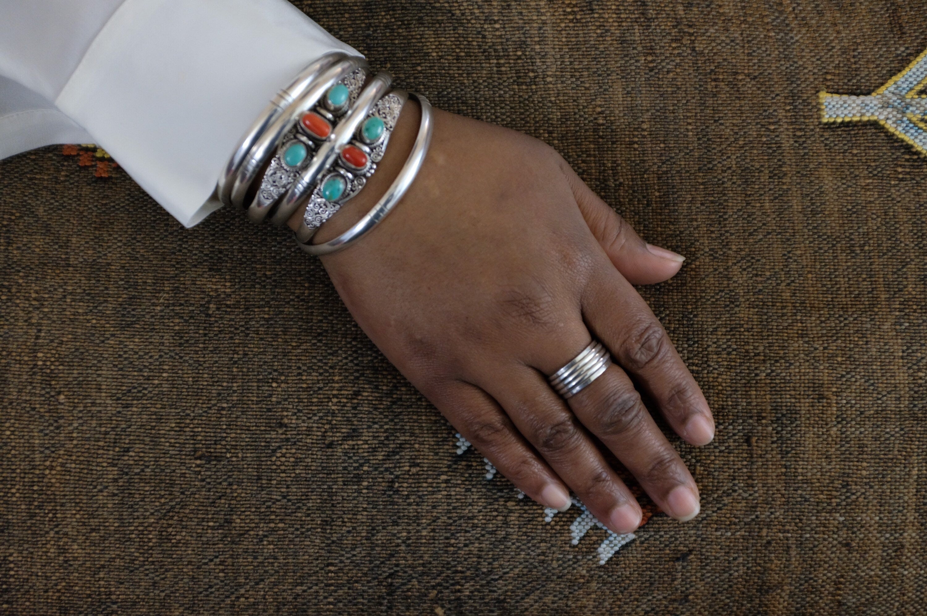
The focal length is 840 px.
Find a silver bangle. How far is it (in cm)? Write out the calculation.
Pixel: (389, 194)
Edges: (321, 255), (432, 120)
Span in pixels = sqrt((432 - 321)^2 + (255 - 120)^2) = 175 px
True span: about 5.9 cm
Distance = focal length * true span / span in pixels = 840 * 5.9 / 175 = 28.3 cm
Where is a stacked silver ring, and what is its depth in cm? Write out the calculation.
Pixel: (581, 370)
Edges: (555, 391), (606, 350)
Span in pixels = sqrt((606 - 555)^2 + (391 - 350)^2) = 65 px
True span: about 2.3 cm
Distance = focal length * true span / span in pixels = 840 * 2.3 / 65 = 29.7 cm
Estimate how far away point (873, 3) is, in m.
0.336
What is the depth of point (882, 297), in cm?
32.1
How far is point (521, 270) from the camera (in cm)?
29.5
